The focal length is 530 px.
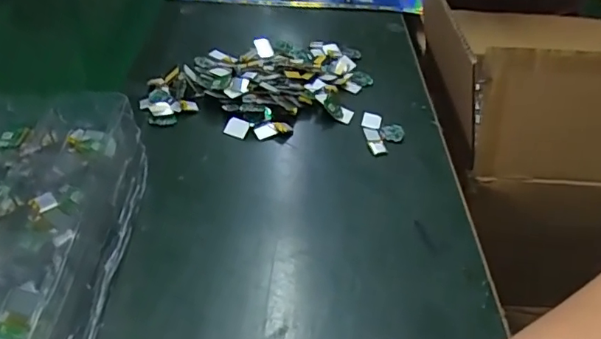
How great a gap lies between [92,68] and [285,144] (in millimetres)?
1244

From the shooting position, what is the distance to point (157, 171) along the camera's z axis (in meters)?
0.464

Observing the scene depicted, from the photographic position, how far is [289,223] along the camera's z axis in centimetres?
43.3

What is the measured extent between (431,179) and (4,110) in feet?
1.230

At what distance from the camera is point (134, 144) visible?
427 millimetres

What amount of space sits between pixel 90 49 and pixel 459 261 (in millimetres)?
1389

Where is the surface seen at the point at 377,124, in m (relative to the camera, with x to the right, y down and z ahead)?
(0.079, -0.046, 0.544)

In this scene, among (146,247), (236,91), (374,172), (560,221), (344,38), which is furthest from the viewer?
(344,38)

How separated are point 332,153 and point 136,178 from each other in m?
0.184

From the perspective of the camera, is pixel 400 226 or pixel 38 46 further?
pixel 38 46

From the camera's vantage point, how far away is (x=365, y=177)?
0.490 m

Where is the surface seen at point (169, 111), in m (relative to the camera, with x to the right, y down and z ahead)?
(-0.131, -0.058, 0.526)

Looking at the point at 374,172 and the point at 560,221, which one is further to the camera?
the point at 560,221

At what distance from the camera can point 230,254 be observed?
0.408m

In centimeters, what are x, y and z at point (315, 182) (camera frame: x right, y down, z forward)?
(1.3, 1.1, 47.7)

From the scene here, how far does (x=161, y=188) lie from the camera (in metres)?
0.450

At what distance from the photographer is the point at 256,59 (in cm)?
61.3

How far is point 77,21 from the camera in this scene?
1.473 metres

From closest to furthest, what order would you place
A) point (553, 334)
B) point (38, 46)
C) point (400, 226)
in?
1. point (553, 334)
2. point (400, 226)
3. point (38, 46)

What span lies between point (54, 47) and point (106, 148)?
4.150ft

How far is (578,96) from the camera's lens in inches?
20.70

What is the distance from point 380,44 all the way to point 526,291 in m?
0.373

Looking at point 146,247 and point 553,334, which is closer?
point 553,334
